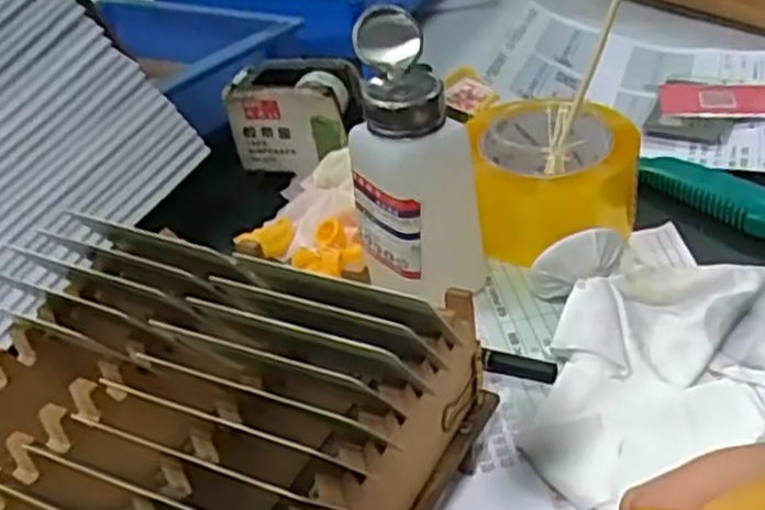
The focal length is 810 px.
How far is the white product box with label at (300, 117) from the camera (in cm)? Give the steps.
Edges: (226, 112), (361, 112)
Real size: about 9.0 cm
Size in the image = 361 - 226 = 135 px
Depth = focal length * real size / size in the image = 810 * 9.0 / 135 = 54.0 cm
